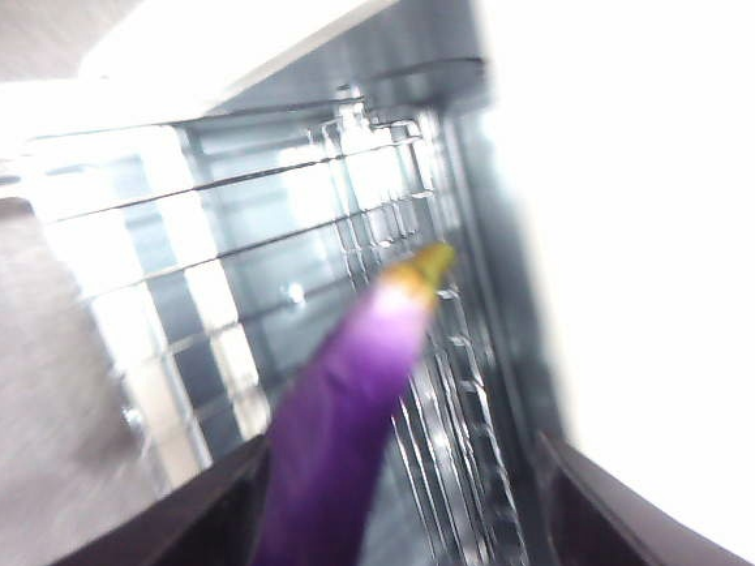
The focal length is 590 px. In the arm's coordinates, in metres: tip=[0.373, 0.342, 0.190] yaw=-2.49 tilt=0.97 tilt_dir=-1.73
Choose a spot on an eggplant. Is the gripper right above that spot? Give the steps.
Eggplant: at (346, 432)
Going straight down, the gripper lands at: (98, 449)
Offset right in the image ≈ 0.029 m
Offset up in the image ≈ 0.005 m
Image right, in the arm's axes = (cos(yaw), sin(yaw)) = (cos(-2.49), sin(-2.49)) = (-0.795, -0.606)
Image up, in the arm's axes = (-sin(yaw), cos(yaw)) = (0.606, -0.795)
Move = offset right * image right + offset up * image up = 0.029 * (-0.795, -0.606) + 0.005 * (0.606, -0.795) = (-0.020, -0.022) m
New position = tip + move = (0.373, 0.342) + (-0.020, -0.022) = (0.353, 0.320) m
Distance to move = sqrt((-0.020)^2 + (-0.022)^2) = 0.030 m
Lined up (within 0.02 m)? 0.030 >= 0.02, so no
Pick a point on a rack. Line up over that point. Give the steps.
Rack: at (470, 432)
Going straight down, the gripper lands at: (98, 449)
Offset right in the image ≈ 0.176 m
Offset up in the image ≈ 0.012 m
Image right, in the arm's axes = (cos(yaw), sin(yaw)) = (cos(-2.49), sin(-2.49)) = (-0.795, -0.606)
Image up, in the arm's axes = (-sin(yaw), cos(yaw)) = (0.606, -0.795)
Move = offset right * image right + offset up * image up = 0.176 * (-0.795, -0.606) + 0.012 * (0.606, -0.795) = (-0.133, -0.116) m
New position = tip + move = (0.373, 0.342) + (-0.133, -0.116) = (0.240, 0.226) m
Distance to move = sqrt((-0.133)^2 + (-0.116)^2) = 0.176 m
Lined up already (within 0.02 m)? 0.176 >= 0.02, so no
